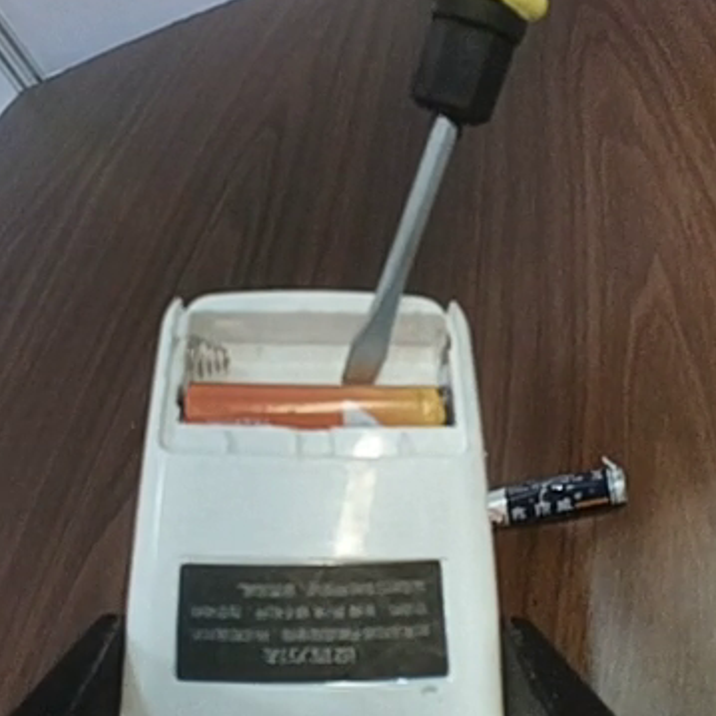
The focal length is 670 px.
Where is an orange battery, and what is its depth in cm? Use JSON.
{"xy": [298, 405], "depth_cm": 10.8}
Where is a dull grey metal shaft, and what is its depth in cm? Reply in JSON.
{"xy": [369, 350], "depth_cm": 11.6}
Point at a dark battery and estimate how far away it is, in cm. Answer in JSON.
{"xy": [563, 495], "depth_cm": 16.5}
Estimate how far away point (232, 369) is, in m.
0.117
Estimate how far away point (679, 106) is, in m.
0.250
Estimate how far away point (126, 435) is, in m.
0.265
